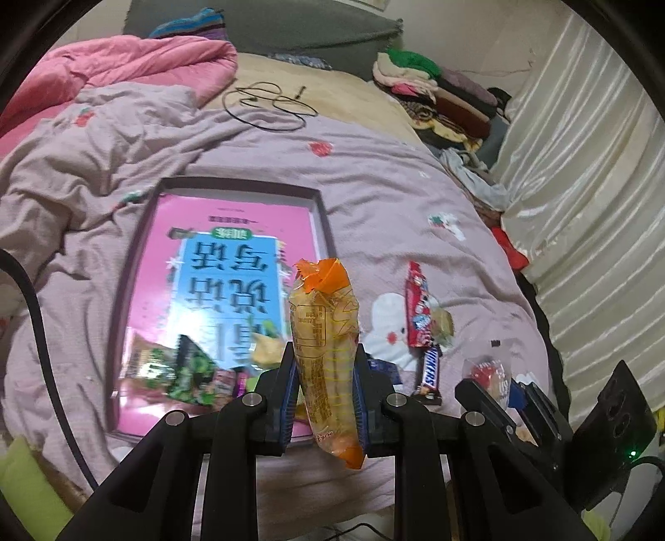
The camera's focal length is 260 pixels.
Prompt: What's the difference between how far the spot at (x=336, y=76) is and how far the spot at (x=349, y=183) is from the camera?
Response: 758 millimetres.

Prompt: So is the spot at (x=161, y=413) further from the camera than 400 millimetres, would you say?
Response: No.

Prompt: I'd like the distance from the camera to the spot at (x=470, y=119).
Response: 1326 millimetres.

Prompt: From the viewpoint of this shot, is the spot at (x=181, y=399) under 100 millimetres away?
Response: No.

